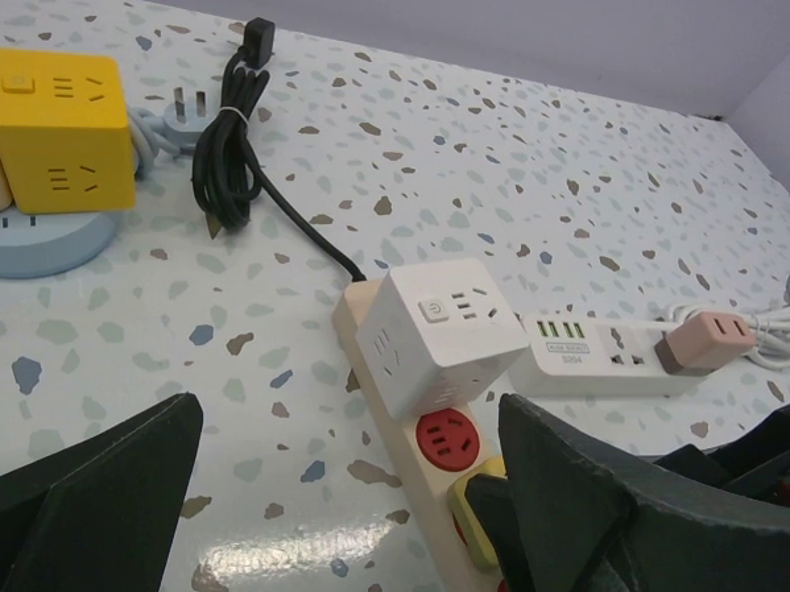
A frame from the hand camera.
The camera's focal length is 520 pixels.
the strip located at (401, 455) horizontal side vs hand: right
the pink plug located at (704, 340) horizontal side vs hand: right
the pink plug located at (704, 340) camera range: 334 millimeters
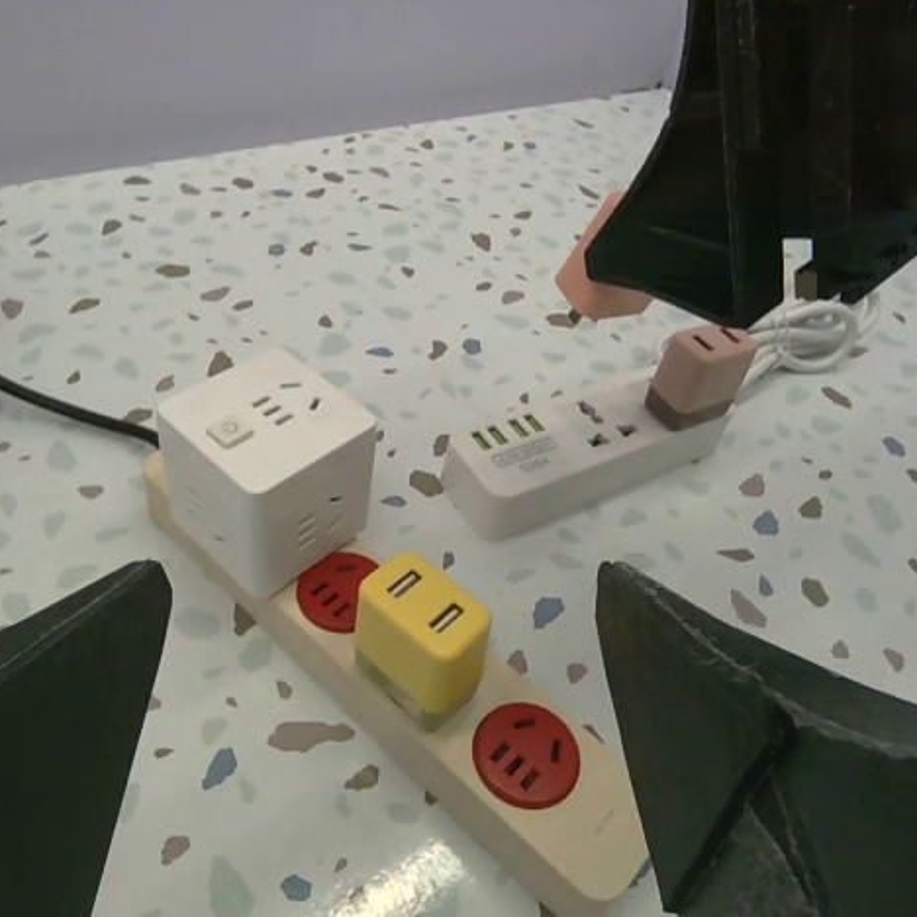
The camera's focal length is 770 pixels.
the held pink plug located at (598, 292) horizontal side vs hand: right
the beige strip located at (430, 745) horizontal side vs hand: right
the beige strip located at (430, 745) camera range: 256 millimeters
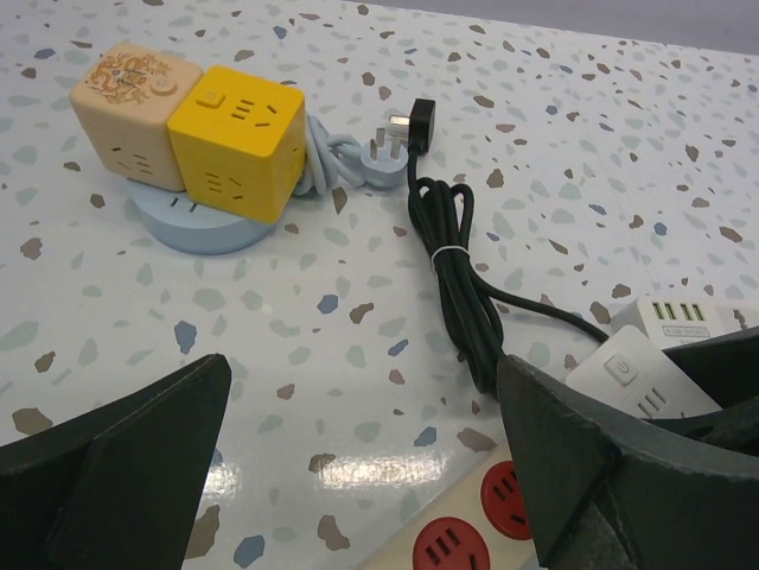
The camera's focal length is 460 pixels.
the strip located at (463, 548) horizontal side vs hand: right
the black plug located at (418, 116) horizontal side vs hand: right
the strip located at (463, 548) camera range: 213 millimeters
